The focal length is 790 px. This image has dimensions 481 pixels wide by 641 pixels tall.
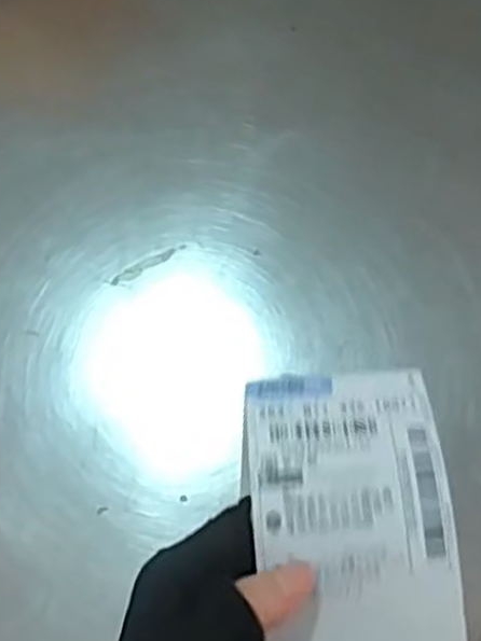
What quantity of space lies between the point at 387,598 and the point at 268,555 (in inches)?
1.91

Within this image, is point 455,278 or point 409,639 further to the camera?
point 455,278

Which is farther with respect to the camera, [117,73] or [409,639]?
[117,73]

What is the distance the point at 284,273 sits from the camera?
65.8 centimetres

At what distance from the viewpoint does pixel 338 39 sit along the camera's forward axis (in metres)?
0.730

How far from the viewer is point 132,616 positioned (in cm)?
32.4

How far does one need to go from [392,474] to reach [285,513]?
44 millimetres

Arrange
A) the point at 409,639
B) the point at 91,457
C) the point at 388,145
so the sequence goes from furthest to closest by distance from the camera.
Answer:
the point at 388,145 > the point at 91,457 > the point at 409,639

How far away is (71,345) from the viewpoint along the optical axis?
2.091 ft

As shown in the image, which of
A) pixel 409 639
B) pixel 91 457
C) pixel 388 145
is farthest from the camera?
pixel 388 145

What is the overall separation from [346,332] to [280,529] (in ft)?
1.100

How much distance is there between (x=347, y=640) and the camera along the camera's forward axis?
1.032ft

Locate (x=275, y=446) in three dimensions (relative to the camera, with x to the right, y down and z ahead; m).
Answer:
(0.015, 0.050, 0.324)

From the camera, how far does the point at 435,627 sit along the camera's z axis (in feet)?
1.013

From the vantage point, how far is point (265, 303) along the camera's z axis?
0.649 meters

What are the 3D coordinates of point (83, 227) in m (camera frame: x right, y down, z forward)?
(-0.131, -0.079, 0.677)

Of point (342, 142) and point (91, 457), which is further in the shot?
point (342, 142)

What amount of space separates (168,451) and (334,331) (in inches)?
6.21

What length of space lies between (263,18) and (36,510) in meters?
0.473

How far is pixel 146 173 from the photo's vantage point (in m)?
0.698

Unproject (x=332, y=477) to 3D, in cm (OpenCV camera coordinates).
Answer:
(3.7, 6.1, 31.7)

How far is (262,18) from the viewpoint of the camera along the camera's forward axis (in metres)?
0.734

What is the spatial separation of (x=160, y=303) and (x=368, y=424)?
1.134ft
